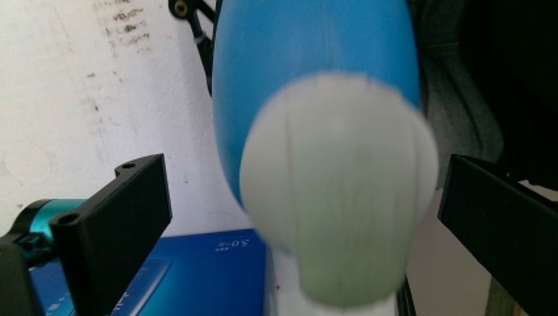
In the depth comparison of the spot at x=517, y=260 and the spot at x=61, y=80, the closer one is the spot at x=517, y=260.
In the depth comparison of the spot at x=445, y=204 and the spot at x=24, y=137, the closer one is the spot at x=445, y=204.
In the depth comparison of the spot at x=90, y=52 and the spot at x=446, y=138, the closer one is the spot at x=90, y=52.
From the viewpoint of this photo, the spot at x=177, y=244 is 30 cm away.
